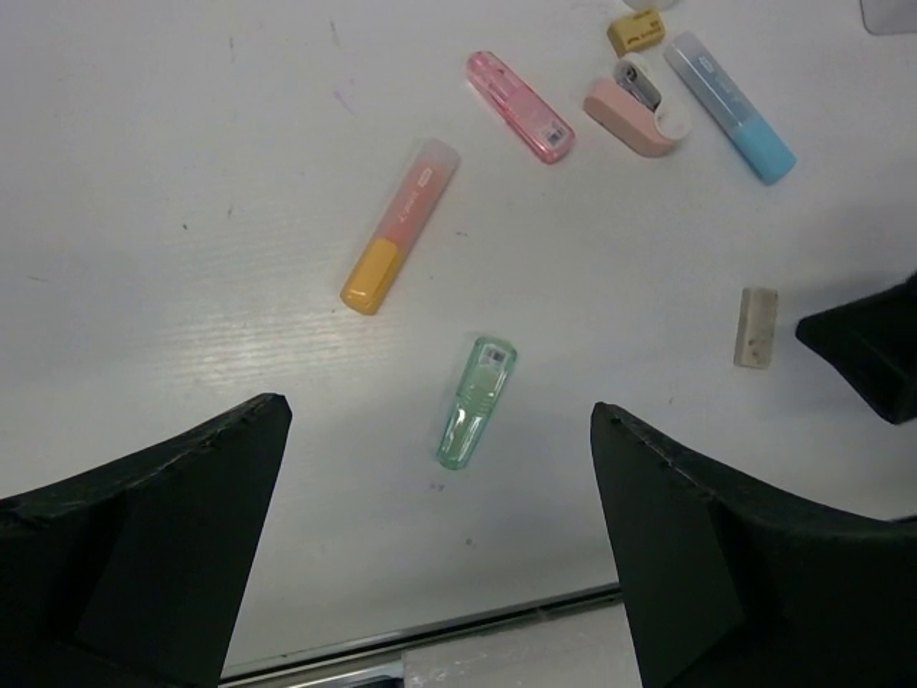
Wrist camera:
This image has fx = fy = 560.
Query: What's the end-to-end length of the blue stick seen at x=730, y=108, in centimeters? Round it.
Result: It measures roughly 12 cm.
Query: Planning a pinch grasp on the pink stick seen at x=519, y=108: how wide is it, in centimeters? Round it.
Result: Looks like 3 cm.
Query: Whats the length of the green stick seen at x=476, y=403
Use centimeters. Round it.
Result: That's around 9 cm.
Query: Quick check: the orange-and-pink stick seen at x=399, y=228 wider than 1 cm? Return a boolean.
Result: true
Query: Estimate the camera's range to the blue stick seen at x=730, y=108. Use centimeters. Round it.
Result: I'd say 37 cm.
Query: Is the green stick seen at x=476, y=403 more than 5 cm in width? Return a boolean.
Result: false
